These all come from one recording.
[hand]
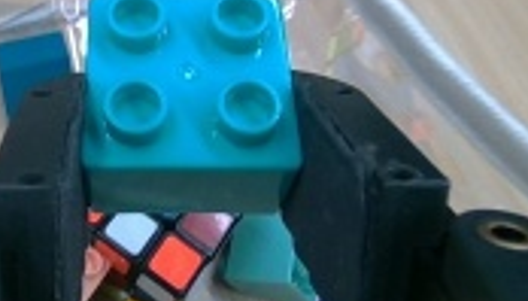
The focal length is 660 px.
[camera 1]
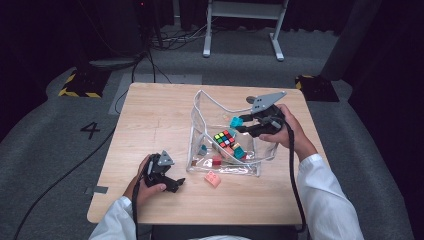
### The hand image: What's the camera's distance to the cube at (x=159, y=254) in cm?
Approximately 23.0cm.

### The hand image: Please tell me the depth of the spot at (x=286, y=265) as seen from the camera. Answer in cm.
Roughly 27.7cm.

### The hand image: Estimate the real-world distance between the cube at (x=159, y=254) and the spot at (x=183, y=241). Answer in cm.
That's roughly 1.0cm.

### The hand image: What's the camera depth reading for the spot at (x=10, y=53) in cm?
That's 26.5cm.

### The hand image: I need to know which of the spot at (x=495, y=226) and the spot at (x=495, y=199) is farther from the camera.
The spot at (x=495, y=199), I'd say.

